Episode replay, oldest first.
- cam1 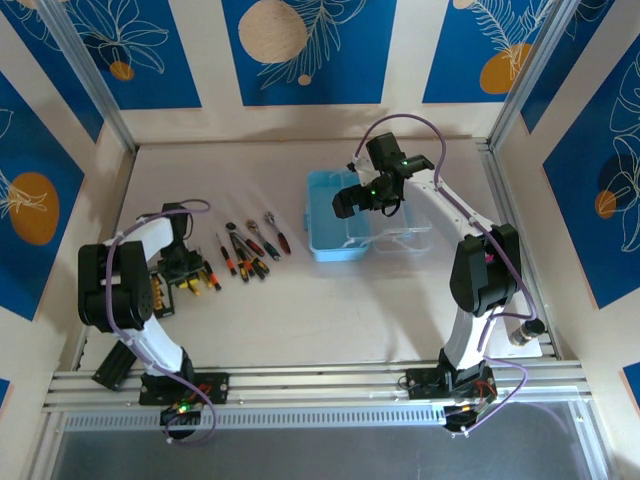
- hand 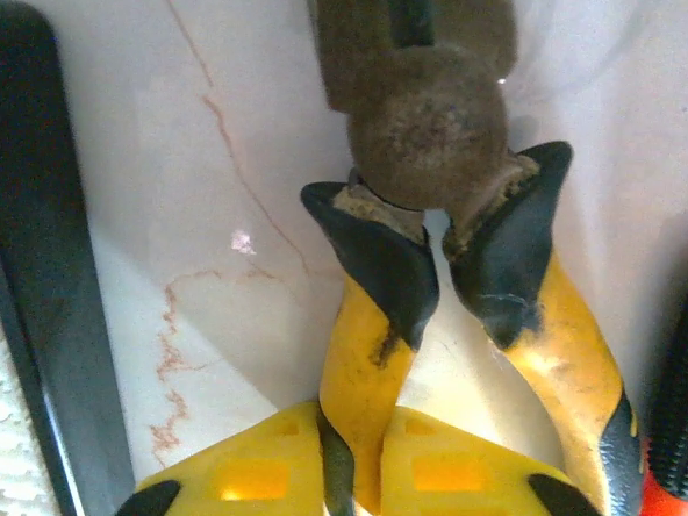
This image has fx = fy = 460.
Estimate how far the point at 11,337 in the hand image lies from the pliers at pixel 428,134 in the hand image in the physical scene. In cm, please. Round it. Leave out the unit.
6

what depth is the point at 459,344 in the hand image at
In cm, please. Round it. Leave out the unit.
8

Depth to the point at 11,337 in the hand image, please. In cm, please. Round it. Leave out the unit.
7

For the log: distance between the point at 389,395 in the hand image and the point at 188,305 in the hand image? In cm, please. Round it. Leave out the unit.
4

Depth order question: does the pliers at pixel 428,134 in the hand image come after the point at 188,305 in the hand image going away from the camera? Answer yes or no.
no

